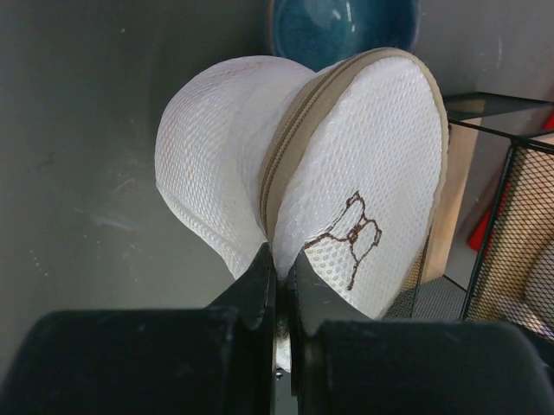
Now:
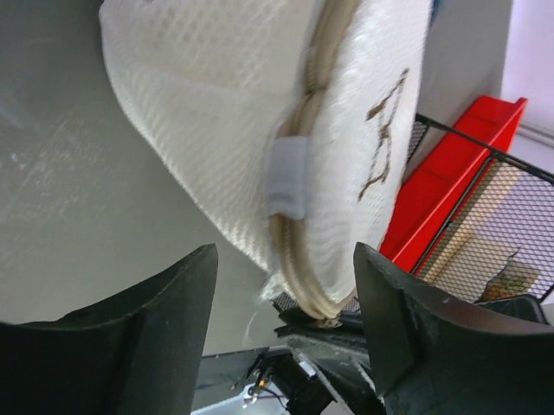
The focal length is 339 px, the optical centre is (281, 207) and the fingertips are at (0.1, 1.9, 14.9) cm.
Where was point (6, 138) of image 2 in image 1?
[126, 238]
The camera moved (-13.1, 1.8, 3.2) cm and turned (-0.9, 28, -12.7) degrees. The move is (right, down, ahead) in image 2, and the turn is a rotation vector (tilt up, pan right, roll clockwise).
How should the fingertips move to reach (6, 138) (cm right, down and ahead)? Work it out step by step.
Match in image 1: (126, 238)
Lens distortion: small
With the camera's turn undone = (126, 238) rotated by (0.9, -28, 12.7) degrees = (-165, 170)
Parallax in x = -165 − 6 = -171 px
Pixels from centre = -165 − 281 = -446 px
Depth = (focal length × move right − pixels from centre × move ahead) / parallax = (339 × (-13.1) − (-446) × 3.2) / (-171) = (-4440.9 − (-1427.2)) / (-171) = -3013.7 / (-171) = 17.6 cm
Right of the camera ≈ -14.5 cm
Down from the camera ≈ -3.6 cm
Offset = (right, down, depth) − fingertips = (-14.5, -3.6, 17.6) − (0.1, 1.9, 14.9) = (-14.6, -5.5, 2.7) cm
Would closing now pinch that exact spot? no
